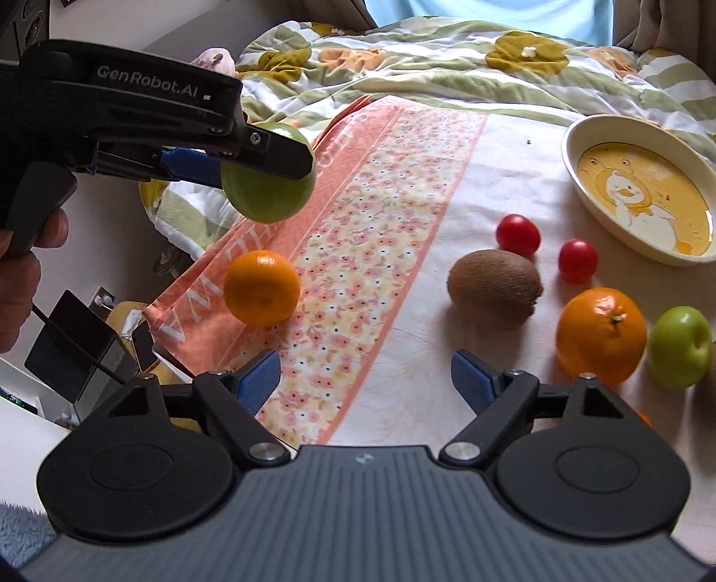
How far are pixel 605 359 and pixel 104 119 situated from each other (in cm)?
23.9

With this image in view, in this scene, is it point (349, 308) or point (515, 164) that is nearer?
point (349, 308)

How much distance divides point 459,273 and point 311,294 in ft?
0.395

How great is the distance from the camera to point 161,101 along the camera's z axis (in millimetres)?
73

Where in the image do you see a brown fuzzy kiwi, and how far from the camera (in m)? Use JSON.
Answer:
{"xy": [495, 282], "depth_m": 0.189}

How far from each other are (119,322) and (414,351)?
0.960 metres

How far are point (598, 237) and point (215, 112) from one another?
0.912 ft

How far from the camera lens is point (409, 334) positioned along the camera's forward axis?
0.227m

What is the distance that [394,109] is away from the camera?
40.5 cm

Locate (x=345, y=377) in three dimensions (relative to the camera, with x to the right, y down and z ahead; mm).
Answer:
(-11, 69, 222)

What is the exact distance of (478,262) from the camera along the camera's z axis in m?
0.201

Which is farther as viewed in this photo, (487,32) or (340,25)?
(340,25)

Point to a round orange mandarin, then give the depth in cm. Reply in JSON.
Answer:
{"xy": [261, 288], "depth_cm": 23.5}

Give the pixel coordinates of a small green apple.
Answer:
(679,347)

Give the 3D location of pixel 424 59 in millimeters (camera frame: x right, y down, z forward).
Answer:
(189, -658, 850)

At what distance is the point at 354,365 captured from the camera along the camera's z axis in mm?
225

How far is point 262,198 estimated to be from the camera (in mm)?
160

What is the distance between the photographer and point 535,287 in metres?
0.185

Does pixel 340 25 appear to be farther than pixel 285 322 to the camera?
Yes

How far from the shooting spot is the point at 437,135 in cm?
35.0
